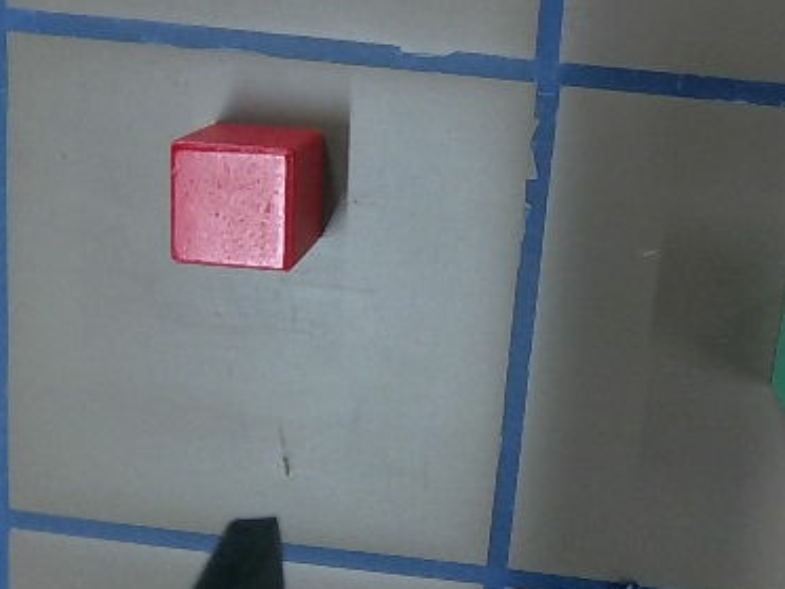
Can I get the width of the red block, in cm? No need to be exact. About 6 cm.
